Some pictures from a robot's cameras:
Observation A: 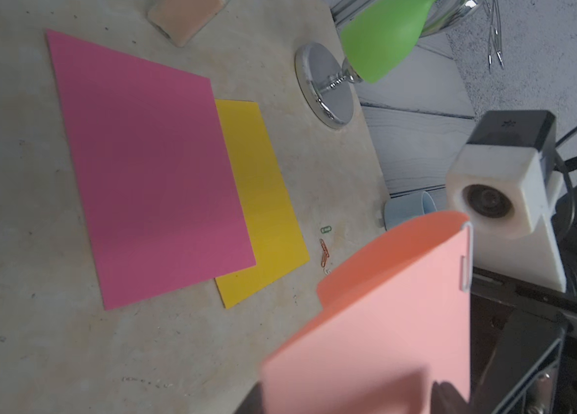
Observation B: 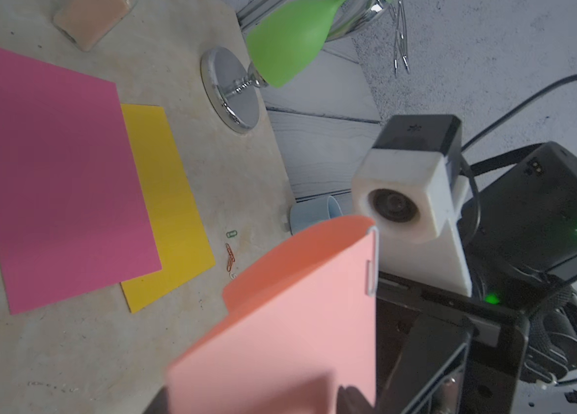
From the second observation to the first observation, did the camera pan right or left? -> left
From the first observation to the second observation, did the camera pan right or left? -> right
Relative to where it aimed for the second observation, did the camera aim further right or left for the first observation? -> left
